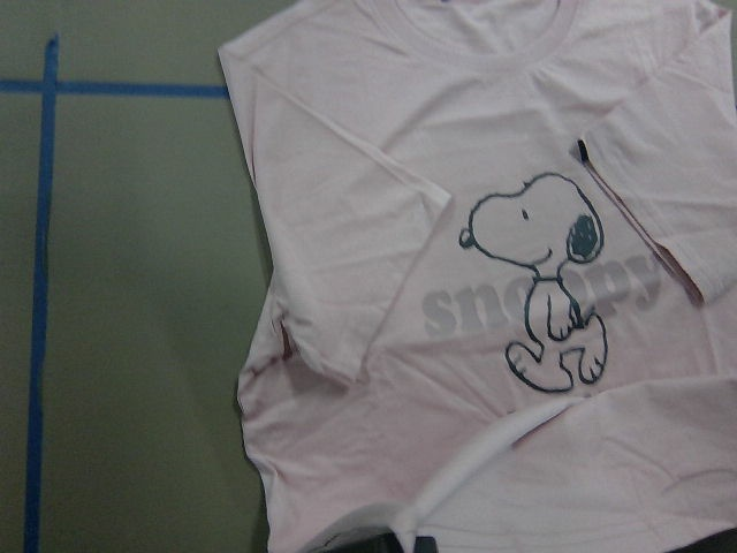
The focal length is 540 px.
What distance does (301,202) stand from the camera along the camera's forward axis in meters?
0.42

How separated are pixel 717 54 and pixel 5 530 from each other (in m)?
0.69

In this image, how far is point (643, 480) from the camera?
37.2 centimetres

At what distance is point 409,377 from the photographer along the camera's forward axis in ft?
1.36

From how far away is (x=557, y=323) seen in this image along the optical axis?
1.426 ft

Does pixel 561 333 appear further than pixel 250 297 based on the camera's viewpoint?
Yes

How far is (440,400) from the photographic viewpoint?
0.41 m

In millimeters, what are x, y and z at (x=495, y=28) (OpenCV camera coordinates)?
(107, -213, 454)

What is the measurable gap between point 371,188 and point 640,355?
26.0cm

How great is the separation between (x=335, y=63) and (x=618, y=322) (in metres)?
0.31

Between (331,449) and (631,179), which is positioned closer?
(331,449)

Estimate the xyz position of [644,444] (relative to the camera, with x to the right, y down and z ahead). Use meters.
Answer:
(0.196, 0.117, 0.380)

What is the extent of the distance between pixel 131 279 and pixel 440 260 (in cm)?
23.4

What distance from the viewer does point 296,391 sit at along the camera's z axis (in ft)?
1.31

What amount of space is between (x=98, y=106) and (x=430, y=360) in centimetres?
32.0

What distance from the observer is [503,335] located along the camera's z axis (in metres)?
0.43

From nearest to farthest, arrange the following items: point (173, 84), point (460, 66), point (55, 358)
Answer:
point (55, 358) < point (173, 84) < point (460, 66)

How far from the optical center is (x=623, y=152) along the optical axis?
456 mm

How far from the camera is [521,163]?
44.3 cm

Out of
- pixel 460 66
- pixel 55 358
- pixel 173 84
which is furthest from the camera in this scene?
pixel 460 66

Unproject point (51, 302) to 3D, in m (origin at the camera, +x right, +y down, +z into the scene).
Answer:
(-0.231, 0.017, 0.389)

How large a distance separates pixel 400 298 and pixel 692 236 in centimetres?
26.1
